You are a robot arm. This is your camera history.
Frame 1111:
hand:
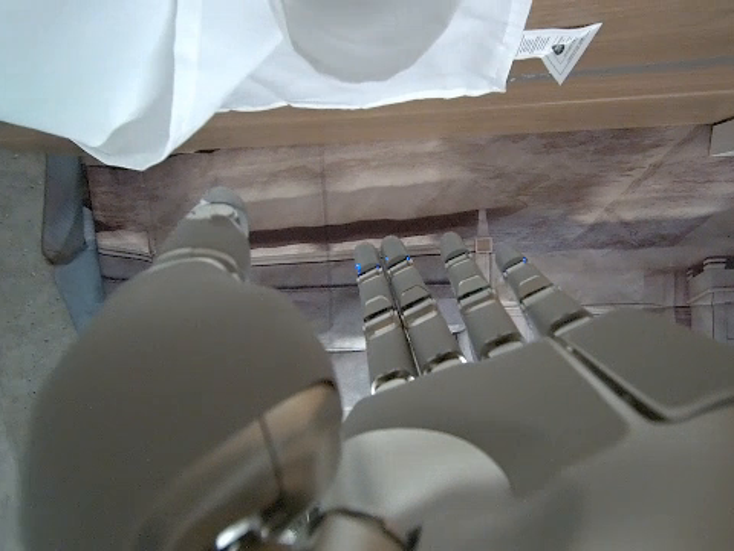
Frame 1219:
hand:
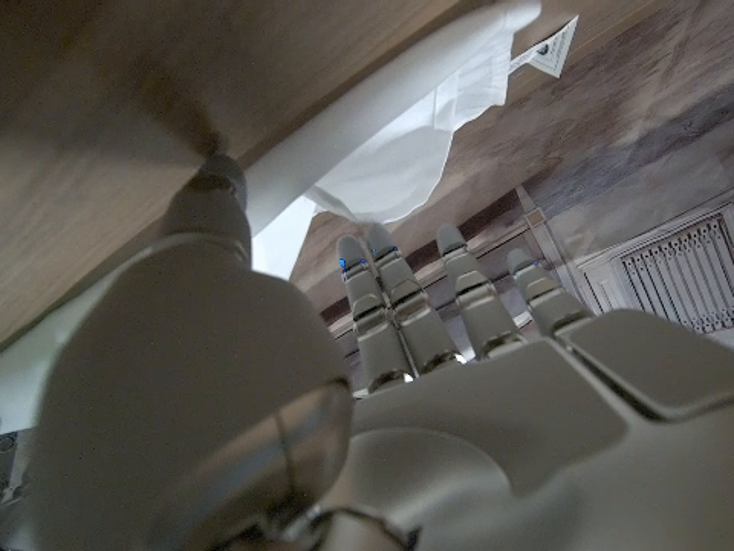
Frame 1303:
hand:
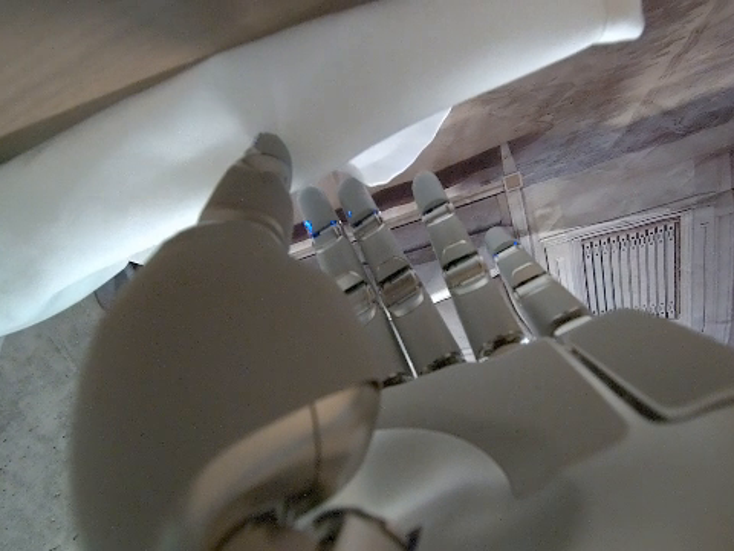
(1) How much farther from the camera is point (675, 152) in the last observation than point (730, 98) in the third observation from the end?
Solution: 9.3 centimetres
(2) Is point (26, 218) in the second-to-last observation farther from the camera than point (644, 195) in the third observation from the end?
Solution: nope
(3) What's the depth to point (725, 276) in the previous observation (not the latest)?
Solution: 50.2 centimetres
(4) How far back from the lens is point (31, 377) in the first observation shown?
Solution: 81.6 centimetres
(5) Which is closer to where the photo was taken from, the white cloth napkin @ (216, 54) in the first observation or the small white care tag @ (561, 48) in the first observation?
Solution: the white cloth napkin
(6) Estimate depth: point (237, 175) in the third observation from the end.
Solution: 74.9 centimetres
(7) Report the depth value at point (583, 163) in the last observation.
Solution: 52.5 centimetres
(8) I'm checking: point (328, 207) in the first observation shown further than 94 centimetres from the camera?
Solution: nope
